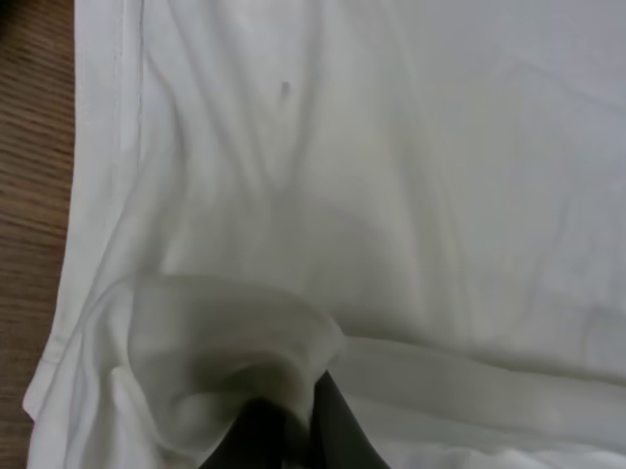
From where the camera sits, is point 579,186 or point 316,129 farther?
point 579,186

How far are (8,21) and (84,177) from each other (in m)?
0.051

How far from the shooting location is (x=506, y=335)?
0.718 ft

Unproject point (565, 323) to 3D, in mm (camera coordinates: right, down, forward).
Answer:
(140, 50, 236)

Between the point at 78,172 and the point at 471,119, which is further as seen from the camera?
the point at 471,119

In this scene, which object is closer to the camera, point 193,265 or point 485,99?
point 193,265

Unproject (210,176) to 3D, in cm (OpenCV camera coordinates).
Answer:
(-3.8, -2.1, 15.5)

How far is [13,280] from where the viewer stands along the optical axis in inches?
5.17

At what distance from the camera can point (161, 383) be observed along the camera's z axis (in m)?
0.145

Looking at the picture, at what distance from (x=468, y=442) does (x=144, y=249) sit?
0.184 meters

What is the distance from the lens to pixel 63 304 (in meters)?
0.136

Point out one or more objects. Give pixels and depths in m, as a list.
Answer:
- white fabric (406, 196): 0.190 m

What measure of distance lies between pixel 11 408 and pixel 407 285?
0.156m

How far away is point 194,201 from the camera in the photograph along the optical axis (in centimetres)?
15.3

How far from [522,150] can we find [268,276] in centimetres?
14.9

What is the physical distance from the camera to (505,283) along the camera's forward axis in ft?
0.714

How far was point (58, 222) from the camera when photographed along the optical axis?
0.445 ft

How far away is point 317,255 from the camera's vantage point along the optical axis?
17.4 cm
